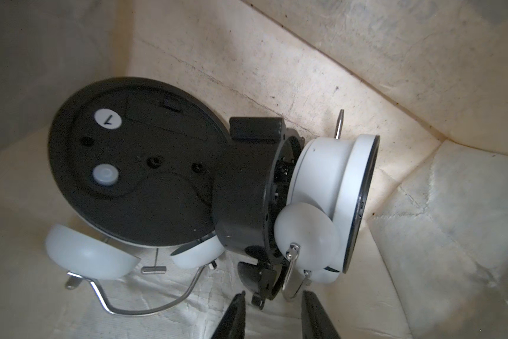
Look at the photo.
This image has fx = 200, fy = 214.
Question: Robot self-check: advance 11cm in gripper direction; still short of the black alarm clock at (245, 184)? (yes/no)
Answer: no

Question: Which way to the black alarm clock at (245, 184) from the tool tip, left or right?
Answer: left

